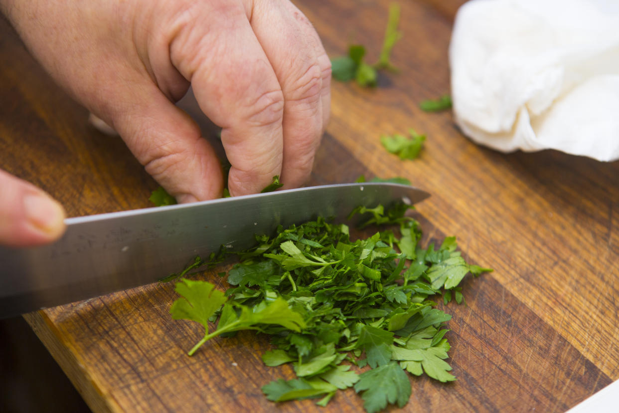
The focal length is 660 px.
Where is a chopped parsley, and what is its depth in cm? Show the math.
Position in the image: (404, 144)
Endpoints: (381, 142), (422, 145)
Span in pixels = √((422 - 381)² + (145 - 142)²) = 41 px
Physical span ≈ 2.0 cm
Depth = focal length · physical span / span in pixels = 660 · 2.0 / 41 = 32.2 cm
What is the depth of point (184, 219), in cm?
22.8
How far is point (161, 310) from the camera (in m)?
0.237
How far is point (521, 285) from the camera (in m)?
0.264
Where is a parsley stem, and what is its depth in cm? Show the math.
Position in the image: (213, 335)
Endpoints: (187, 353), (238, 321)
Span in pixels = √((238 - 187)² + (353 - 321)²) = 60 px
Physical span ≈ 2.0 cm
Depth = focal length · physical span / span in pixels = 660 · 2.0 / 60 = 22.0 cm
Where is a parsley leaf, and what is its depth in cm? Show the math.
Position in the image: (358, 53)
Endpoints: (343, 81), (399, 6)
Span in pixels = √((399 - 343)² + (81 - 6)²) = 94 px
Physical span ≈ 5.0 cm
Depth = focal length · physical span / span in pixels = 660 · 5.0 / 94 = 35.1 cm
